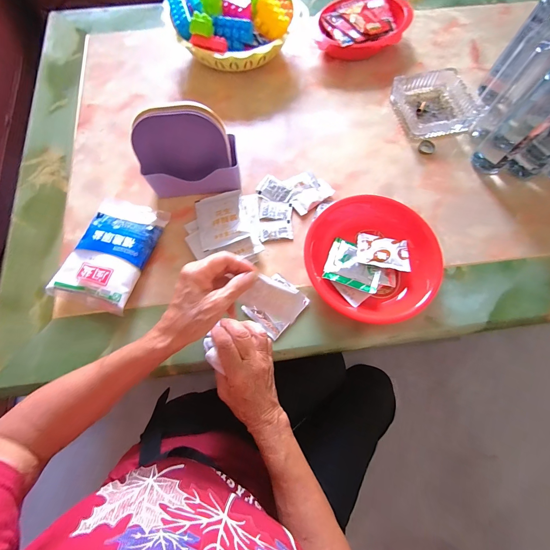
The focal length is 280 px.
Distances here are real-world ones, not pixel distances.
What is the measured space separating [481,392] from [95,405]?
0.974 meters

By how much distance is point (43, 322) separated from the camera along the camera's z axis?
1.343ft

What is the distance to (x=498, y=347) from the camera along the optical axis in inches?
30.34

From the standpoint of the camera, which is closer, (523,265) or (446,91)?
(523,265)

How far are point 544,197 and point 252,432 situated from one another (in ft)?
1.968

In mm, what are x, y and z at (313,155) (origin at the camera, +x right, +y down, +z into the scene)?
(68, -211, 499)

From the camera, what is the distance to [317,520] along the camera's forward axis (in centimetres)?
31.3

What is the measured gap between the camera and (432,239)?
1.327 feet

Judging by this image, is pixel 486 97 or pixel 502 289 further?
pixel 486 97

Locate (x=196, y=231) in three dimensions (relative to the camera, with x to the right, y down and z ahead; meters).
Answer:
(-0.123, -0.068, 0.441)

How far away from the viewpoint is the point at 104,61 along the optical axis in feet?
1.890

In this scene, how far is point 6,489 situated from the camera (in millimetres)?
221

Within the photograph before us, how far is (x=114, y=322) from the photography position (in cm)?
40.1

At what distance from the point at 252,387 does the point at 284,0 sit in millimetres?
655

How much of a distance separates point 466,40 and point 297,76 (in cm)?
37.5

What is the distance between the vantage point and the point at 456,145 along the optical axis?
1.686 ft

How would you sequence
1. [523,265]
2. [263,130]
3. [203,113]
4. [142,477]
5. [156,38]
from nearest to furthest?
[142,477] → [203,113] → [523,265] → [263,130] → [156,38]

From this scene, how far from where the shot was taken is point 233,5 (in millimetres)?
489

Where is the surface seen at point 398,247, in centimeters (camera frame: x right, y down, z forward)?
(18.7, -4.1, 42.9)

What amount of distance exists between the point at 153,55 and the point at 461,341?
40.83 inches

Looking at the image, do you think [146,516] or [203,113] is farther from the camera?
[203,113]

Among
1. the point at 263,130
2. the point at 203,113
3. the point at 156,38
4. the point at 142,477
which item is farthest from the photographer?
the point at 156,38

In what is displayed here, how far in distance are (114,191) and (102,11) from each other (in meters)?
0.471
